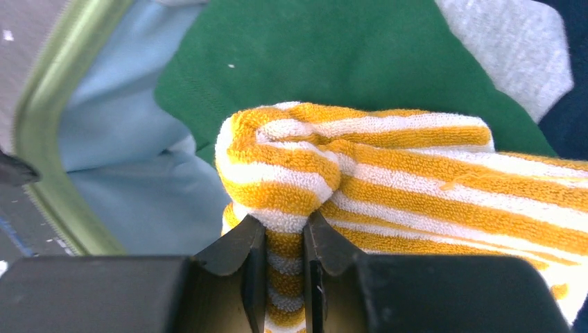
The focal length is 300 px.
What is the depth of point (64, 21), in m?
0.154
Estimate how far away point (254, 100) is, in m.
0.170
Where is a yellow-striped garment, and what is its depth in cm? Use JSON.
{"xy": [403, 175], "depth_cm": 13.3}
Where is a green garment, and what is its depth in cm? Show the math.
Position in the image: (368, 55)
Endpoints: (158, 82), (487, 76)
Span in pixels = √((487 - 158)² + (82 - 76)²) = 329 px
Actual span ≈ 18.5 cm
Distance from the camera = focal length × actual span / span in pixels = 300 × 18.5 / 329 = 16.9 cm
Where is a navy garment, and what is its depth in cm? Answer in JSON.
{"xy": [564, 121], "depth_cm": 18.1}
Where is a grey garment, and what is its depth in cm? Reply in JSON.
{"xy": [509, 30], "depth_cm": 16.9}
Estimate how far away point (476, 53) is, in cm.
17.5
